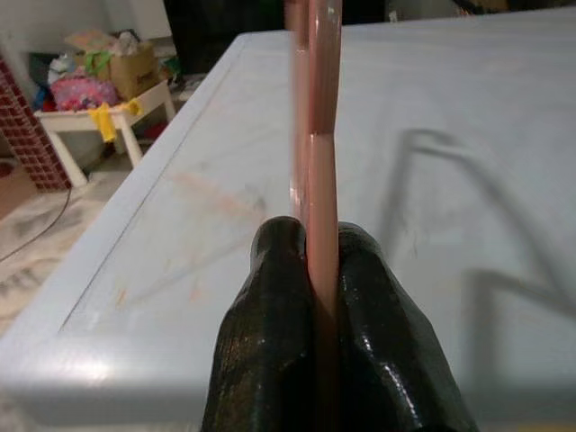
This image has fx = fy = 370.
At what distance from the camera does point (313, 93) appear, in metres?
0.087 metres
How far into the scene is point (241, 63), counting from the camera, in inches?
24.0 inches
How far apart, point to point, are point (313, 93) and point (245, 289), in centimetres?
4.9 centimetres
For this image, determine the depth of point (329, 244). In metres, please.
0.073 metres
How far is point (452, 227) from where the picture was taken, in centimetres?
21.3 centimetres
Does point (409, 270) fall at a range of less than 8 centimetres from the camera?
No
